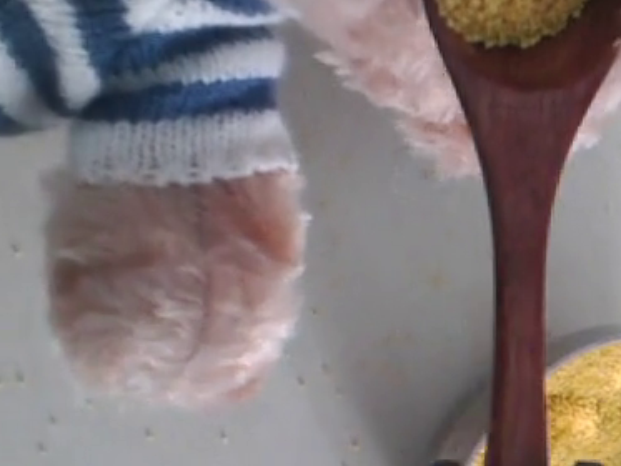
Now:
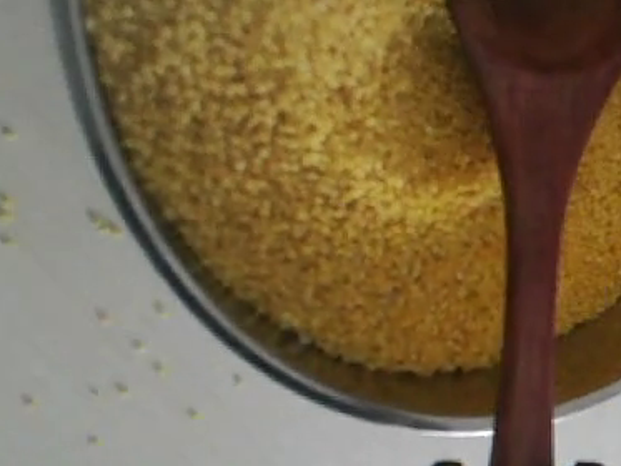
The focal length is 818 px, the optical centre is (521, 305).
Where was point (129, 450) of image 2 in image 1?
out of view
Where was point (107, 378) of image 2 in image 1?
out of view
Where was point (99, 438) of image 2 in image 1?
out of view
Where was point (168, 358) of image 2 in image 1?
out of view
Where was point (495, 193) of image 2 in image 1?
out of view
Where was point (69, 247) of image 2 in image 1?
out of view
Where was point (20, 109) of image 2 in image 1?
out of view
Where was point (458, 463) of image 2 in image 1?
on the gripper
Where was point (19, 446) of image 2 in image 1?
out of view
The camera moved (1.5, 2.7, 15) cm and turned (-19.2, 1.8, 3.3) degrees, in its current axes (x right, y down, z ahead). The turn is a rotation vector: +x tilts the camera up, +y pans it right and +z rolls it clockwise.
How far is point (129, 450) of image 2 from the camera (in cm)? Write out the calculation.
Same point in image 1: out of view, so can't triangulate
Depth by eye ≈ 17.8 cm
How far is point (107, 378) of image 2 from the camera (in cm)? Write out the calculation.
Same point in image 1: out of view, so can't triangulate
Depth by eye ≈ 17.0 cm
